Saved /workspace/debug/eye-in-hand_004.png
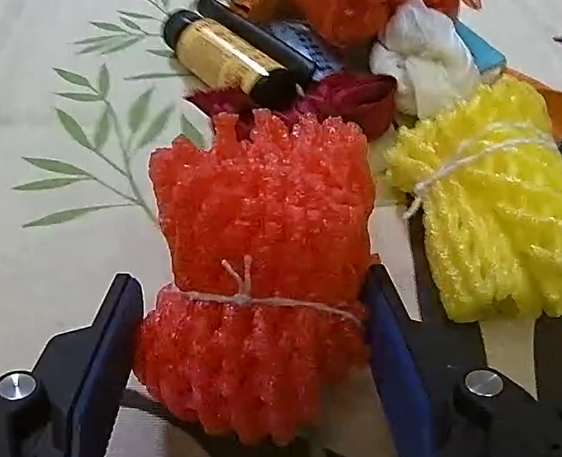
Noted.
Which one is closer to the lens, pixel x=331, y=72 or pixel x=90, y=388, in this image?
Pixel x=90, y=388

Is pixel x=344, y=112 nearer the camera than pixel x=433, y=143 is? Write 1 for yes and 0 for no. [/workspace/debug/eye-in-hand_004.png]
0

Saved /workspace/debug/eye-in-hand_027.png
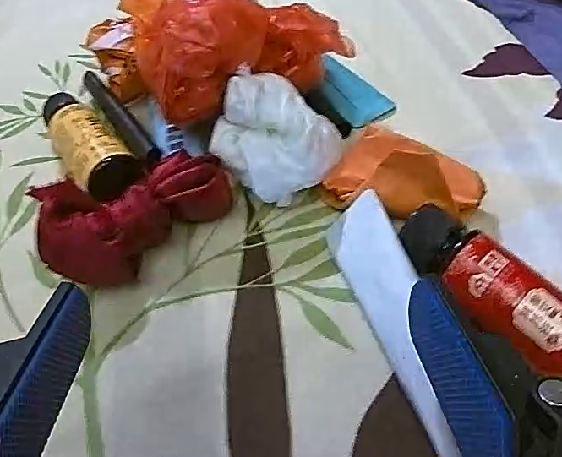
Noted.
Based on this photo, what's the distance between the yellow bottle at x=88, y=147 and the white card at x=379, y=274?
Approx. 11.7 centimeters

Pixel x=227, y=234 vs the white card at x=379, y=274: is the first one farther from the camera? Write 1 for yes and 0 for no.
1

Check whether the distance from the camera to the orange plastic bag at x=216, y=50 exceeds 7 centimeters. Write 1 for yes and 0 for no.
1

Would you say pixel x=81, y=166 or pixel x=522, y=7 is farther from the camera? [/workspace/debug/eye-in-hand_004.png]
Pixel x=522, y=7

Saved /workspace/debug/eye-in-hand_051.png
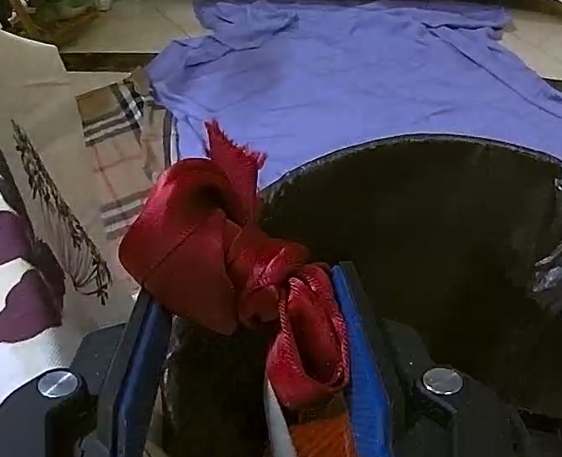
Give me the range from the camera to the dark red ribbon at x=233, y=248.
Approx. 10.9 centimeters

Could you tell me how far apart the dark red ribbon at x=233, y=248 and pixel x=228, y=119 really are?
Approx. 108.9 centimeters

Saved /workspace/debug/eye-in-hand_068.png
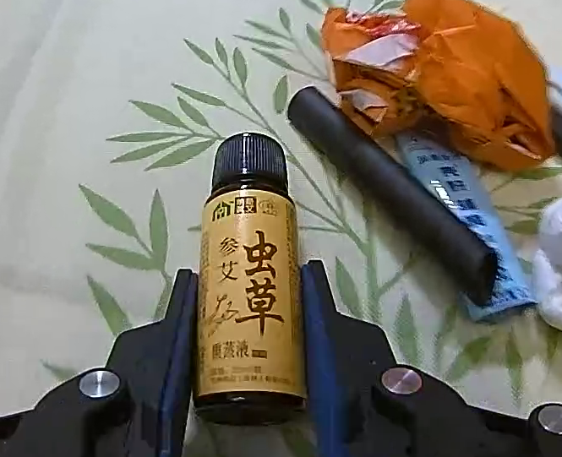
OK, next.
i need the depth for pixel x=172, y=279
Approx. 14.2 centimeters

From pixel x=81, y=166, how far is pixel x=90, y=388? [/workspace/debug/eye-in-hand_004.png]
Approx. 12.2 centimeters

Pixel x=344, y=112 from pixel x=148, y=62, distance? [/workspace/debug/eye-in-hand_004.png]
Approx. 10.2 centimeters

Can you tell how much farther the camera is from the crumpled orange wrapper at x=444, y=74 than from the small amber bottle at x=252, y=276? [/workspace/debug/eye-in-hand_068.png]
Approx. 2.9 centimeters

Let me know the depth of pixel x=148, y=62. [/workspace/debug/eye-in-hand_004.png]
Approx. 22.1 centimeters

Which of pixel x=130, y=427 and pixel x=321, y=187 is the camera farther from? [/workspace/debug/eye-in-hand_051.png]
Pixel x=321, y=187

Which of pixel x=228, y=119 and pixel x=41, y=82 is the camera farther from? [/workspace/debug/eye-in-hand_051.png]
Pixel x=228, y=119

